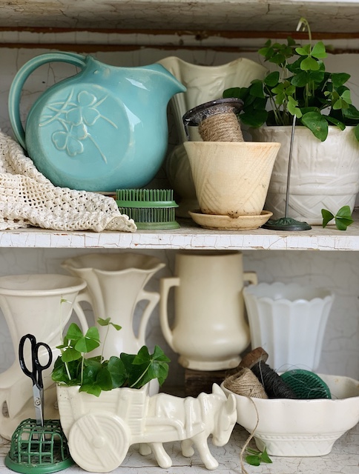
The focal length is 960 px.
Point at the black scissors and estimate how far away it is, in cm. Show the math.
Location: (35, 372)
Edges: (31, 334), (41, 426)
Size in the image = √((41 − 31)² + (426 − 334)²) = 93 px
True size ≈ 11.2 cm
Depth = focal length × true size ÷ size in the image = 960 × 11.2 ÷ 93 = 115.6 cm
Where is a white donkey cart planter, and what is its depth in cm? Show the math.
Location: (142, 424)
Edges: (61, 425), (235, 422)
Size in the image = √((235 − 61)² + (425 − 422)²) = 174 px
True size ≈ 20.8 cm
Depth = focal length × true size ÷ size in the image = 960 × 20.8 ÷ 174 = 114.8 cm
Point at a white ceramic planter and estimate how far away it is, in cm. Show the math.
Location: (193, 98)
Edges: (176, 212), (215, 67)
Size in the image = √((215 − 176)² + (212 − 67)²) = 150 px
True size ≈ 19.9 cm
Depth = focal length × true size ÷ size in the image = 960 × 19.9 ÷ 150 = 127.4 cm
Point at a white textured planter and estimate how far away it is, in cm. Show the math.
Location: (288, 323)
Edges: (266, 283), (314, 369)
Size in the image = √((314 − 266)² + (369 − 283)²) = 98 px
True size ≈ 13.4 cm
Depth = focal length × true size ÷ size in the image = 960 × 13.4 ÷ 98 = 131.3 cm
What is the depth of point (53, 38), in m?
1.362
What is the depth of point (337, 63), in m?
1.365
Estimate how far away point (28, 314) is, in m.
1.186
